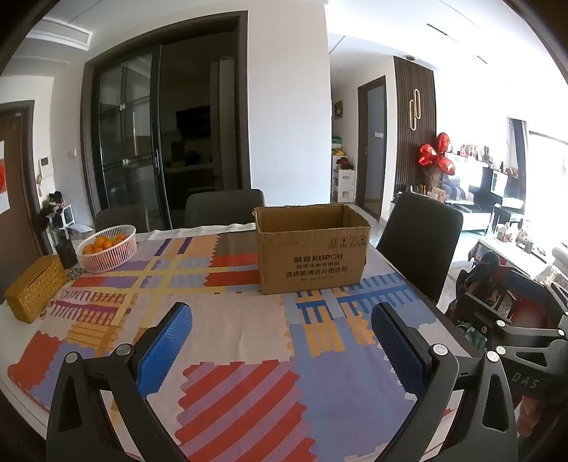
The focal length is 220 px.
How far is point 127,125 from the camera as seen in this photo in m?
1.309

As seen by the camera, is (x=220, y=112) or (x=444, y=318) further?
(x=220, y=112)

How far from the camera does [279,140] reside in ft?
4.680

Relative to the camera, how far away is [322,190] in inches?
63.85

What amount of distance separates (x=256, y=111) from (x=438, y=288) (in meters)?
1.484

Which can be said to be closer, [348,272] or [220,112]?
[348,272]

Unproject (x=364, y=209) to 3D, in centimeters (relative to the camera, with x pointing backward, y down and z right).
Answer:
(-349.9, -54.8, 140.5)

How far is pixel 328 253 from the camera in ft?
1.414

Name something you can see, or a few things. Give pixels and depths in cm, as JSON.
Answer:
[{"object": "pink basket", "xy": [108, 249], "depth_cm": 51.8}, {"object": "open cardboard box", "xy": [311, 249], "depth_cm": 42.2}]

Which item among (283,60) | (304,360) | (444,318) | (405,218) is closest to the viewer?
(304,360)

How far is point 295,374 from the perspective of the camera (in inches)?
11.30

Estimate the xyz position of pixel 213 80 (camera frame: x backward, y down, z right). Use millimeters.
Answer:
(-1371, -1329, -561)

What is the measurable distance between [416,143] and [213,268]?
9.171 feet

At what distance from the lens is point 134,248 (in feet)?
2.125

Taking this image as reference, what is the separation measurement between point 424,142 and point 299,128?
1.919 metres

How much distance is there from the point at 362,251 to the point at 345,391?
0.282 m

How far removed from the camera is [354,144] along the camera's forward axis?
11.202ft

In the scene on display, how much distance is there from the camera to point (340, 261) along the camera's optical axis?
17.50 inches
